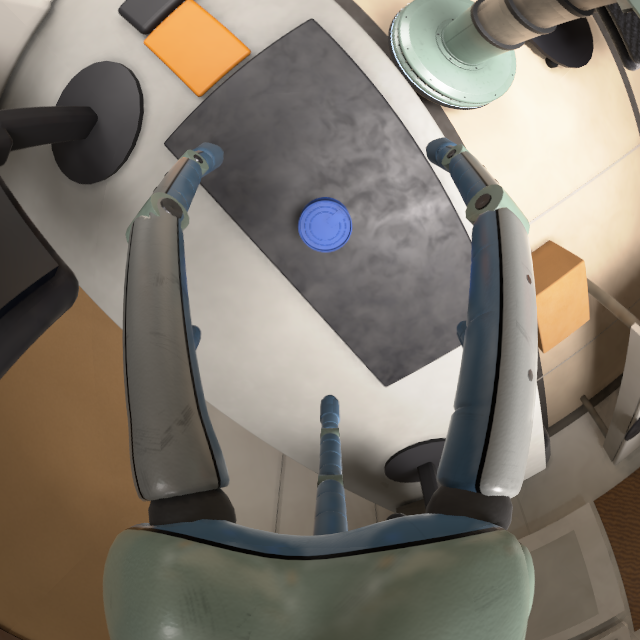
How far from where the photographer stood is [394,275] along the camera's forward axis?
0.444 meters

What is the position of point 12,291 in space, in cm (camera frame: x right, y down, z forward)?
(-21.0, -1.9, 11.7)

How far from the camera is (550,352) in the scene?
1.539 metres

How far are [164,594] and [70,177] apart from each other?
0.601 metres

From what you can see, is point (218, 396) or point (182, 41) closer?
point (182, 41)

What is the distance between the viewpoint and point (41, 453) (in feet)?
1.615

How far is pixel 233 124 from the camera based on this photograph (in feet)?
1.051

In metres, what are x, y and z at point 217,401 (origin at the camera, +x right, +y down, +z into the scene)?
(-0.240, 0.191, 0.634)

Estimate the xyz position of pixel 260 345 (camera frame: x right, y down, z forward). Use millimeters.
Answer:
(-113, 48, 540)

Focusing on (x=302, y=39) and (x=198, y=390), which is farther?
(x=302, y=39)

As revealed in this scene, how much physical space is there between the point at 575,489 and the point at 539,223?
2244mm

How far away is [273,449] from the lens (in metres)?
1.543

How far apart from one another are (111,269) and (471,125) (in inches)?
51.74

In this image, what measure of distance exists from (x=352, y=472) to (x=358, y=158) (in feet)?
2.731

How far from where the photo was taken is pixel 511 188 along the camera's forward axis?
1020mm

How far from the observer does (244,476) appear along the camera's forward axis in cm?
125.7

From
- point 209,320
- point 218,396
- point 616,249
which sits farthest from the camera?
point 616,249

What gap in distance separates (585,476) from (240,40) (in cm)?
319.9

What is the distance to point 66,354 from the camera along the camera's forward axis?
2.376ft

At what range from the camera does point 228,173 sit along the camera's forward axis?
14.13 inches

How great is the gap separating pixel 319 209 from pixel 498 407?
1.183ft

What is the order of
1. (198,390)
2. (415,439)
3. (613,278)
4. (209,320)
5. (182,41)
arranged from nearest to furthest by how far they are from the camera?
(198,390) < (182,41) < (209,320) < (415,439) < (613,278)

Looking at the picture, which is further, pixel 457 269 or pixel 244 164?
pixel 457 269
